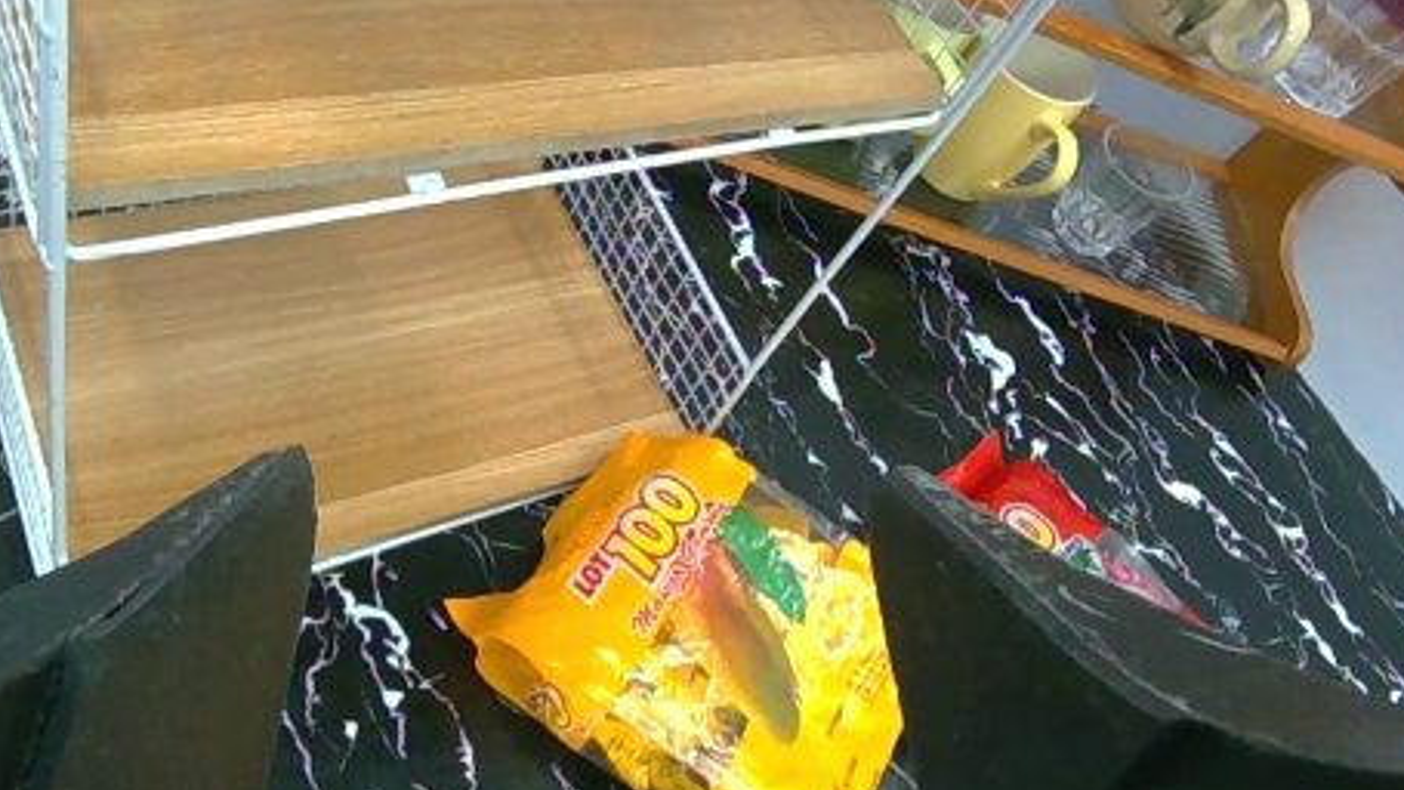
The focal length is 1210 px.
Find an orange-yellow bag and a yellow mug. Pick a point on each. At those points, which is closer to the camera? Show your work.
Orange-yellow bag: pixel (692, 631), depth ≈ 47.6 cm
Yellow mug: pixel (1029, 112), depth ≈ 70.0 cm
Comparison: 47.6 < 70.0
Closer to the camera: orange-yellow bag
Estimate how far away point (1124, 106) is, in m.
0.879
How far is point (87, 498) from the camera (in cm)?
47.8
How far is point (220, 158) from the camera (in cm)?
29.9
